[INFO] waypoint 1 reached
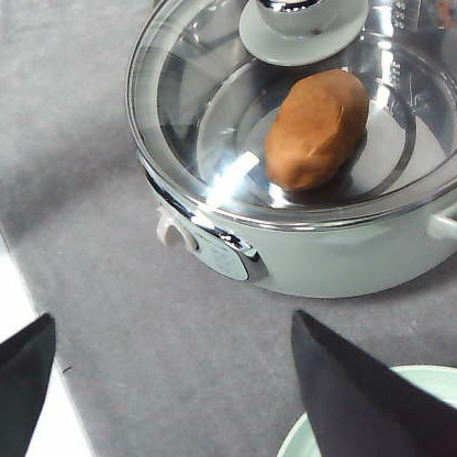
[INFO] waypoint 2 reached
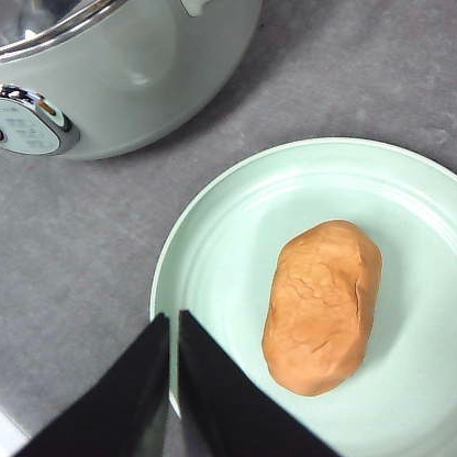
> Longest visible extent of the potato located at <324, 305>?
3.5 inches
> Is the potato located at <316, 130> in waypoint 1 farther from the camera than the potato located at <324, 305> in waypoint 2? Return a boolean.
true
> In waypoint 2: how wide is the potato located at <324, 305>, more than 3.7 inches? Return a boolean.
false
